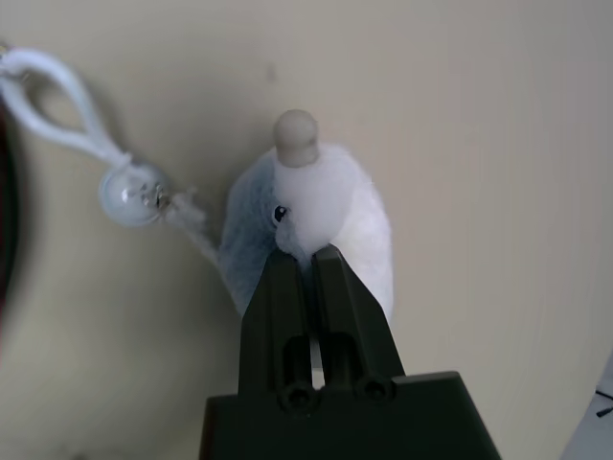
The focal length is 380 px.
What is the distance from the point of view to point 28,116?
12.0 cm

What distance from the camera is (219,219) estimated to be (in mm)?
161

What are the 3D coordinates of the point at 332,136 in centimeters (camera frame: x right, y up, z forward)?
(1.5, 4.4, 17.8)

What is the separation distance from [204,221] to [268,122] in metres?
0.050

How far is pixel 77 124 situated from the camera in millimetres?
130

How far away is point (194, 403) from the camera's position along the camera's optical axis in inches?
7.04

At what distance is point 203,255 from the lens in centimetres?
16.3

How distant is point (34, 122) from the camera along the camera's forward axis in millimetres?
121

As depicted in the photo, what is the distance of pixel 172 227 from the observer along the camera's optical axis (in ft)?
0.502

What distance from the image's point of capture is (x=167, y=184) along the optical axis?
0.147 metres

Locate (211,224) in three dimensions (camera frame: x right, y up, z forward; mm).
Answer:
(-38, 2, 160)

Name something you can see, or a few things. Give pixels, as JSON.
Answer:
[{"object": "white fluffy charm", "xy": [335, 201]}]
